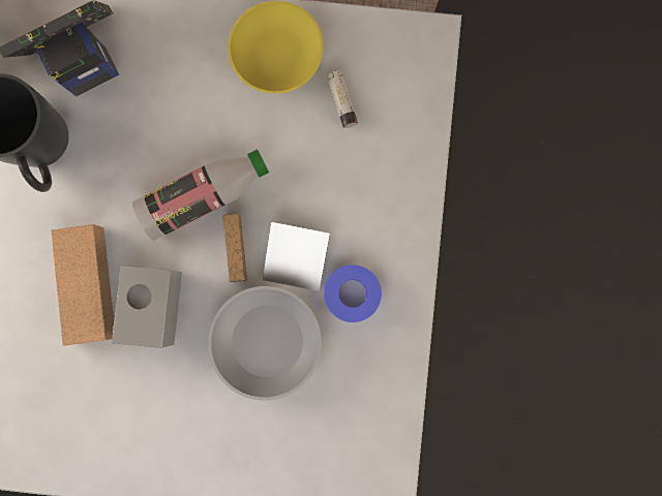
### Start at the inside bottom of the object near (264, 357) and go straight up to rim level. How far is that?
roughly 1 inch

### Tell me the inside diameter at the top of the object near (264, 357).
roughly 5 inches

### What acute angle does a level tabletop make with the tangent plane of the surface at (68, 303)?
roughly 0°

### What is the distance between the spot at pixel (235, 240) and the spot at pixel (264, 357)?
roughly 5 inches

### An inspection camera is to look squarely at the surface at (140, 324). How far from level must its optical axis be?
roughly 90°

